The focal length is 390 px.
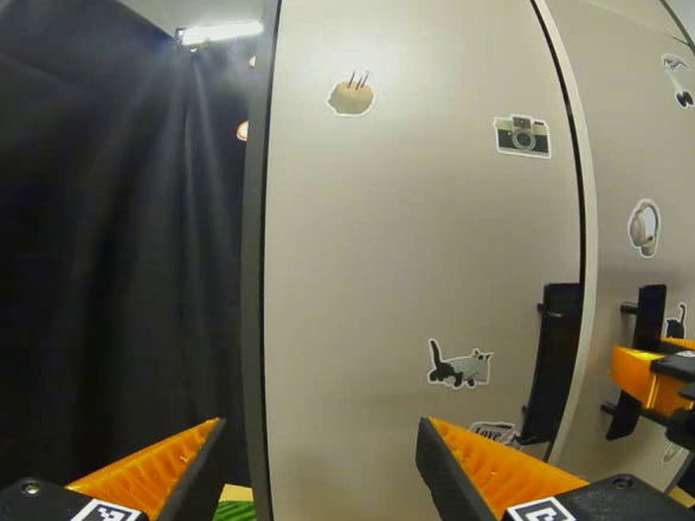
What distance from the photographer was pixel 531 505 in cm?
6.8

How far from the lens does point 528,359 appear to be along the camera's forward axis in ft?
0.907

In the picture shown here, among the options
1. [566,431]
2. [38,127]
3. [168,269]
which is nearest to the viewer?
[566,431]

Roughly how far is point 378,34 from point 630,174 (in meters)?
0.265

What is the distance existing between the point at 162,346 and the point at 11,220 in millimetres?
496

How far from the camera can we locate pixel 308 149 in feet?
0.922

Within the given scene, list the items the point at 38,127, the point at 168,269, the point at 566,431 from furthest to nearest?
the point at 168,269
the point at 38,127
the point at 566,431

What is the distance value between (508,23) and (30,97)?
71.1 cm

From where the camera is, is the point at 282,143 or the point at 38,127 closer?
the point at 282,143

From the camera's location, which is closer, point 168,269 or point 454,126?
point 454,126

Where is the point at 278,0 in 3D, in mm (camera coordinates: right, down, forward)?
(-61, -284, 280)

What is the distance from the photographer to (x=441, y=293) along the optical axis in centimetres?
27.9

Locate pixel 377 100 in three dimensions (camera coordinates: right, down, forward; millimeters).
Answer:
(25, -146, 279)

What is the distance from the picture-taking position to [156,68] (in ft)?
2.584

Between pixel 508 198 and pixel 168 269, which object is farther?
pixel 168 269

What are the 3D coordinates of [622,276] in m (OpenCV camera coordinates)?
(0.242, 0.017, 0.269)

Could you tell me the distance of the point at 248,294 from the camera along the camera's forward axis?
279 millimetres

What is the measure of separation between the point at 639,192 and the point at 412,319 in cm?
24.9

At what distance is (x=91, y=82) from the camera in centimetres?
56.6

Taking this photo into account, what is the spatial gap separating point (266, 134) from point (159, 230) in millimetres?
680

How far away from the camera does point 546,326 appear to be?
24.1 cm

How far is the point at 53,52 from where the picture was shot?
43.8 centimetres

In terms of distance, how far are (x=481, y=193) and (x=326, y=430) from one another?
0.249 metres
